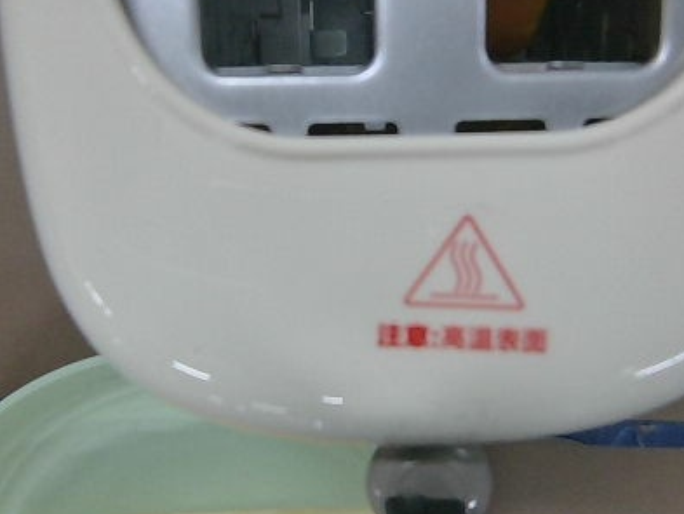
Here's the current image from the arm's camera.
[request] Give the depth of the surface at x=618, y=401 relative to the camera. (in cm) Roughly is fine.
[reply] 12 cm
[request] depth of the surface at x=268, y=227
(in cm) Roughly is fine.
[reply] 12 cm
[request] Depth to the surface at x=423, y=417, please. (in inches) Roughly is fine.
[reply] 5 in
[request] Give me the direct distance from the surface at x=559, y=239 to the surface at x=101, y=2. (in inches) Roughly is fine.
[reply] 3 in
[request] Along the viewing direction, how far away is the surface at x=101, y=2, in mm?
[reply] 115 mm
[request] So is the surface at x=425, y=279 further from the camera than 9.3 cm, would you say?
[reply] Yes
